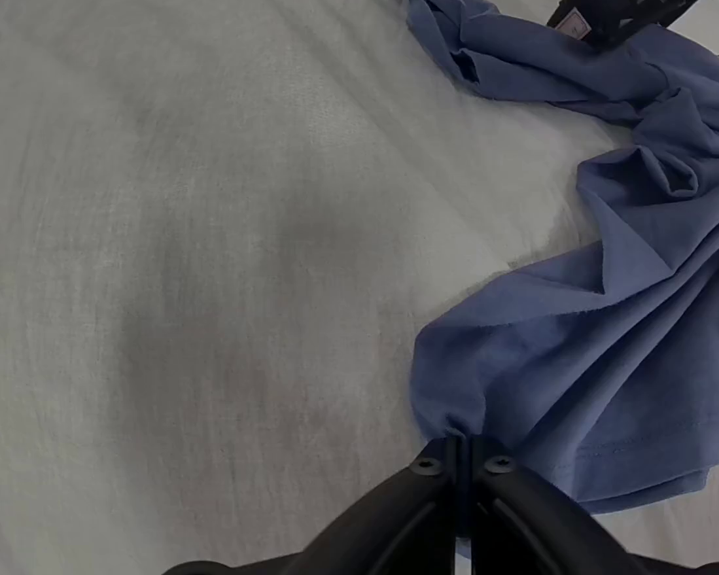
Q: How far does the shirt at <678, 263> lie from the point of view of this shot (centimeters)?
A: About 11.5 cm.
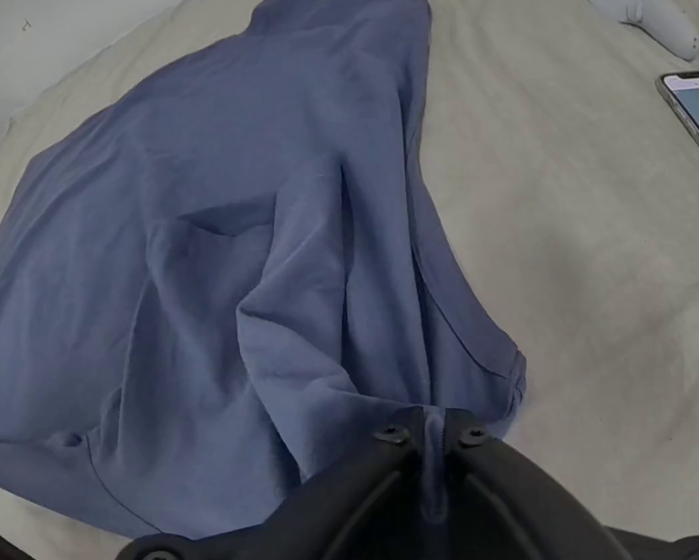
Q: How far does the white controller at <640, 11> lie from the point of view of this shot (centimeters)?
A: About 18.6 cm.
